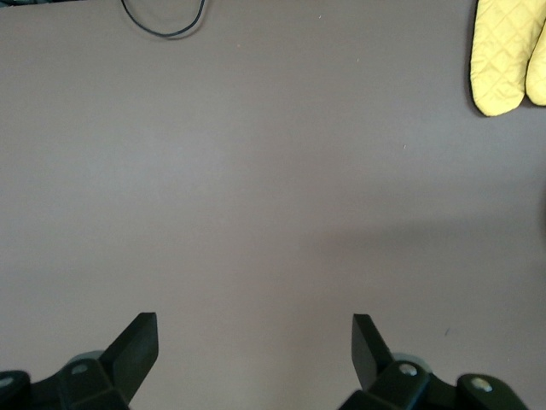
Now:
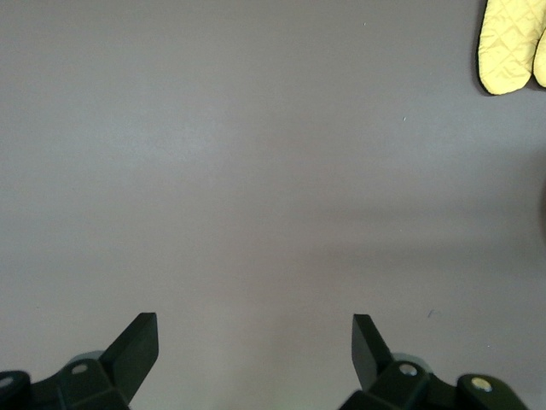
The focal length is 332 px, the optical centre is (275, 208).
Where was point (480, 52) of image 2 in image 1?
[472, 77]
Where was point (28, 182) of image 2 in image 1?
[50, 237]
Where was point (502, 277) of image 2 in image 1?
[515, 291]
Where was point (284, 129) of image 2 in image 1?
[288, 167]
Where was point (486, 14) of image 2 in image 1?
[475, 41]
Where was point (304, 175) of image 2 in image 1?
[312, 209]
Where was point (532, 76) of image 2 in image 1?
[526, 95]
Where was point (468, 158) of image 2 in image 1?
[470, 179]
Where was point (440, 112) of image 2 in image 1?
[439, 137]
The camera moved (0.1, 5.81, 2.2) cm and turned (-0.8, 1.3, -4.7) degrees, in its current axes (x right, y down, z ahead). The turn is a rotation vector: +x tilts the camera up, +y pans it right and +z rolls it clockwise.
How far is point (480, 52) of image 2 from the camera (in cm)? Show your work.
In image 1: (472, 77)
Lens distortion: small
With the camera's turn undone = (472, 77) rotated by (0.8, -1.3, 4.7) degrees = (473, 90)
Parallax in y = 90 − 52 = 38 px
Pixels from centre = 90 − 208 = -118 px
Depth = (focal length × move down − pixels from centre × move ahead) / parallax = (332 × 5.81 − (-118) × 2.2) / 38 = (1928.92 − (-259.6)) / 38 = 2188.52 / 38 = 57.6 cm
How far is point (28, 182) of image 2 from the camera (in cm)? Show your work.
In image 1: (50, 237)
Lens distortion: small
With the camera's turn undone = (50, 237) rotated by (0.8, -1.3, 4.7) degrees = (38, 214)
Parallax in y = 214 − 182 = 32 px
Pixels from centre = 214 − 208 = 6 px
Depth = (focal length × move down − pixels from centre × move ahead) / parallax = (332 × 5.81 − 6 × 2.2) / 32 = (1928.92 − 13.2) / 32 = 1915.72 / 32 = 59.9 cm
